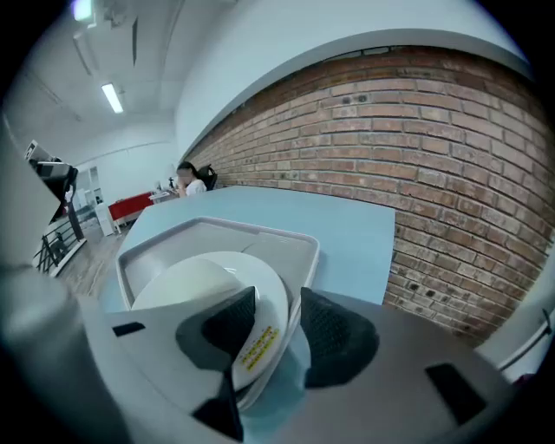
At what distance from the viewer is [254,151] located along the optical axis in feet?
2.977

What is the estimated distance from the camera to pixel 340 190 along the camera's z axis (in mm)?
571

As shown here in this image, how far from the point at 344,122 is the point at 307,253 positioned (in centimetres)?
59.8

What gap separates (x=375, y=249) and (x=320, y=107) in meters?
0.661

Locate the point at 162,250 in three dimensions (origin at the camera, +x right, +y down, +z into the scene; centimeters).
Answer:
(-21.7, 4.9, 20.0)

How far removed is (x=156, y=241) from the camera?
0.221 meters

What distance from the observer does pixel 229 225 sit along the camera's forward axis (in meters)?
0.277

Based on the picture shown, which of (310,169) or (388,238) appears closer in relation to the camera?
(388,238)

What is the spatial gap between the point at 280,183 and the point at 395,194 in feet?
2.071

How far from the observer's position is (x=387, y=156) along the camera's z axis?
1.254ft

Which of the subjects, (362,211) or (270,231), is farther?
(362,211)

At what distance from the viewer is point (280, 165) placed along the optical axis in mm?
778

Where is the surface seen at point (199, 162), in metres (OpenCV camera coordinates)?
(-1.375, -1.089, 1.984)

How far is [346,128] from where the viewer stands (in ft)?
1.478

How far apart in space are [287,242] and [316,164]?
1.800 ft

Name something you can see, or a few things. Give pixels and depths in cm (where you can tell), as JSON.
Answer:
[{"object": "exposed brick wall", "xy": [433, 147]}, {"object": "person", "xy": [190, 178], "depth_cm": 106.4}, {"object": "plate", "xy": [204, 283]}, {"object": "large pale-blue table", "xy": [347, 225], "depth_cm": 31.3}]

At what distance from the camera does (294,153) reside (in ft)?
2.228

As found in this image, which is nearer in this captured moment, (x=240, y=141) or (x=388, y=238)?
(x=388, y=238)
